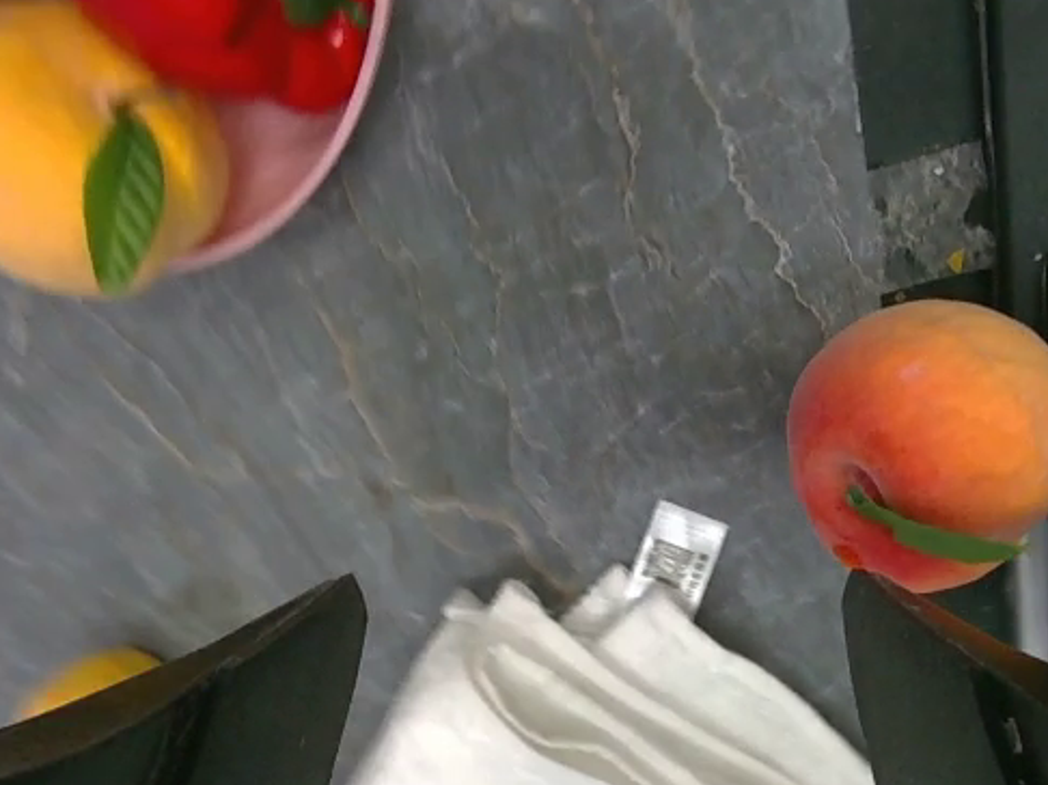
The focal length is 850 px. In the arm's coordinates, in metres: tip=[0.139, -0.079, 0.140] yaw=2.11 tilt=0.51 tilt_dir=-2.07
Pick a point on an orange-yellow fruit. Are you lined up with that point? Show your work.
Orange-yellow fruit: pixel (936, 408)
Going straight down, the gripper lands at: (723, 370)
Gap right in the image ≈ 0.058 m
Gap up in the image ≈ 0.015 m (as if seen from straight overhead; perspective puts the point's pixel below the landing spot)
Image right, in the arm's axes = (cos(yaw), sin(yaw)) = (cos(2.11), sin(2.11)) = (-0.513, 0.858)
Image up, in the arm's axes = (-sin(yaw), cos(yaw)) = (-0.858, -0.513)
Move = gap right × image right + gap up × image up = 0.058 × (-0.513, 0.858) + 0.015 × (-0.858, -0.513) = (-0.043, 0.042) m
New position = tip + move = (0.139, -0.079) + (-0.043, 0.042) = (0.096, -0.037) m
Distance to move = √((-0.043)² + 0.042²) = 0.060 m
Lined up (within 0.02 m)? 0.060 ≥ 0.02, so no
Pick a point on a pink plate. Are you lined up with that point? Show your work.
Pink plate: pixel (285, 152)
Going straight down, the gripper lands at: (723, 370)
Gap right in the image ≈ -0.133 m
Gap up in the image ≈ 0.066 m
Image right, in the arm's axes = (cos(yaw), sin(yaw)) = (cos(2.11), sin(2.11)) = (-0.513, 0.858)
Image up, in the arm's axes = (-sin(yaw), cos(yaw)) = (-0.858, -0.513)
Move = gap right × image right + gap up × image up = -0.133 × (-0.513, 0.858) + 0.066 × (-0.858, -0.513) = (0.012, -0.148) m
New position = tip + move = (0.139, -0.079) + (0.012, -0.148) = (0.151, -0.227) m
Distance to move = √(0.012² + (-0.148)²) = 0.148 m
Lined up (within 0.02 m)? 0.148 ≥ 0.02, so no
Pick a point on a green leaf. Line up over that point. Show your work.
Green leaf: pixel (121, 195)
Going straight down, the gripper lands at: (723, 370)
Gap right in the image ≈ -0.143 m
Gap up in the image ≈ 0.059 m
Image right, in the arm's axes = (cos(yaw), sin(yaw)) = (cos(2.11), sin(2.11)) = (-0.513, 0.858)
Image up, in the arm's axes = (-sin(yaw), cos(yaw)) = (-0.858, -0.513)
Move = gap right × image right + gap up × image up = -0.143 × (-0.513, 0.858) + 0.059 × (-0.858, -0.513) = (0.023, -0.153) m
New position = tip + move = (0.139, -0.079) + (0.023, -0.153) = (0.162, -0.232) m
Distance to move = √(0.023² + (-0.153)²) = 0.155 m
Lined up before the move (within 0.02 m)? 0.155 ≥ 0.02, so no
